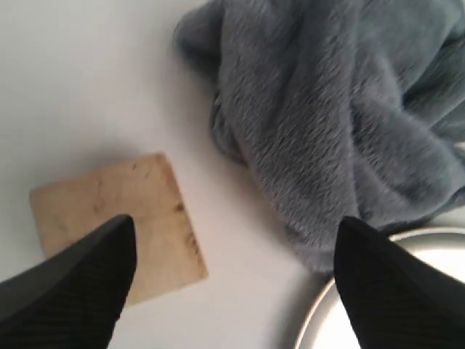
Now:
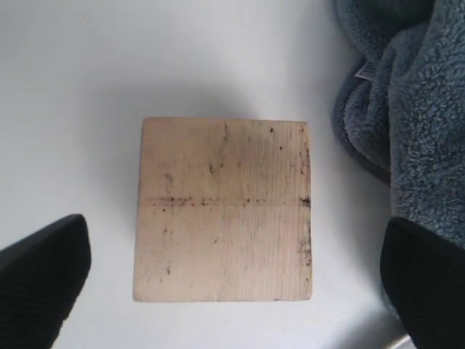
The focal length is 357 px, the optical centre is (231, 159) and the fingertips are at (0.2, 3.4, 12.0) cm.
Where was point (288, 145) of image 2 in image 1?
[151, 173]
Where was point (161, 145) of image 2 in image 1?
[49, 205]
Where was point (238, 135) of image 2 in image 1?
[109, 179]
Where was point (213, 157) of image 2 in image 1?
[94, 201]
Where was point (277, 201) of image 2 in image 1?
[156, 216]
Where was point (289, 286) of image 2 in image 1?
[187, 272]
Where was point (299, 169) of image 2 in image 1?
[166, 187]
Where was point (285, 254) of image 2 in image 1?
[176, 251]
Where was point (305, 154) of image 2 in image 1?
[167, 174]
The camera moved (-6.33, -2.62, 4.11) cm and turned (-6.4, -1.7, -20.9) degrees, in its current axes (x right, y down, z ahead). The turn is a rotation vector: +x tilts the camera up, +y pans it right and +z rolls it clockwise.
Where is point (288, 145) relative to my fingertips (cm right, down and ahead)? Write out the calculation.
Match in image 1: (151, 173)
Lens distortion: small
Corrected for the turn = (151, 173) rotated by (6.4, 1.7, 20.9) degrees = (169, 106)
Parallax in x = 169 - 288 = -119 px
Pixels from centre = 169 - 231 = -62 px
Depth = (focal length * move right - pixels from centre * move ahead) / parallax = (357 * (-6.33) - (-62) * 4.11) / (-119) = (-2259.81 - (-254.82)) / (-119) = -2004.99 / (-119) = 16.8 cm
Right of the camera = (x - centre x) * depth / focal length = (288 - 231) * 16.8 / 357 = 2.7 cm
Down from the camera = (y - centre y) * depth / focal length = (145 - 159) * 16.8 / 357 = -0.7 cm
Offset = (right, down, depth) - fingertips = (2.7, -0.7, 16.8) - (0.2, 3.4, 12.0) = (2.5, -4.1, 4.8) cm
Between the fingers? no
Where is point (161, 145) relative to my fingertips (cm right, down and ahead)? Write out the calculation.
Match in image 1: (49, 205)
Lens distortion: small
Corrected for the turn = (49, 205) rotated by (6.4, 1.7, 20.9) degrees = (64, 100)
Parallax in x = 64 - 161 = -97 px
Pixels from centre = 64 - 231 = -167 px
Depth = (focal length * move right - pixels from centre * move ahead) / parallax = (357 * (-6.33) - (-167) * 4.11) / (-97) = (-2259.81 - (-686.37)) / (-97) = -1573.44 / (-97) = 16.2 cm
Right of the camera = (x - centre x) * depth / focal length = (161 - 231) * 16.2 / 357 = -3.2 cm
Down from the camera = (y - centre y) * depth / focal length = (145 - 159) * 16.2 / 357 = -0.6 cm
Offset = (right, down, depth) - fingertips = (-3.2, -0.6, 16.2) - (0.2, 3.4, 12.0) = (-3.4, -4.0, 4.2) cm
Between the fingers? no
